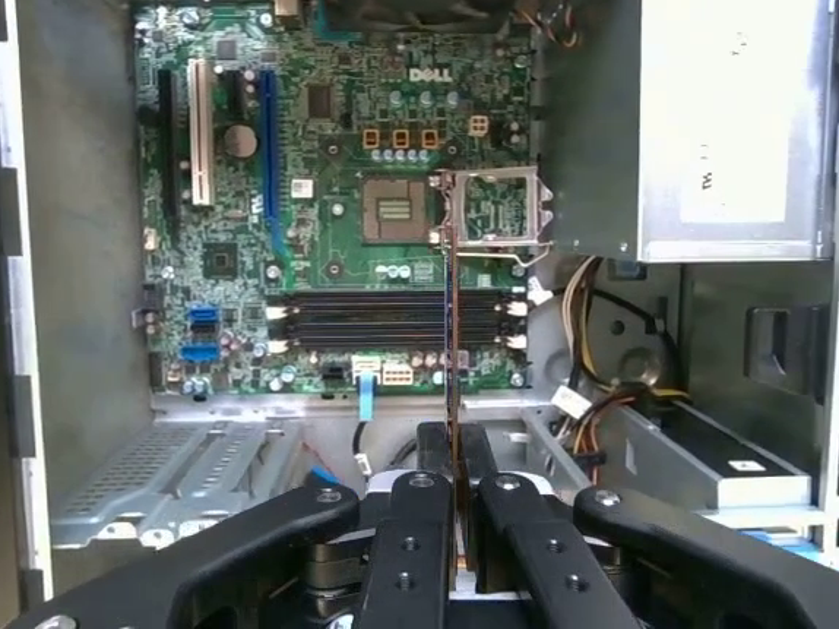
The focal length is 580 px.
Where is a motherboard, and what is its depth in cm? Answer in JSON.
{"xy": [307, 149], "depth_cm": 36.0}
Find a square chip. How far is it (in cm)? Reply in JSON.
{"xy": [395, 201], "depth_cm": 36.4}
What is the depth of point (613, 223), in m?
0.255
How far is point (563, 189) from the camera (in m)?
0.327
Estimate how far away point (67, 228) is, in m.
0.282
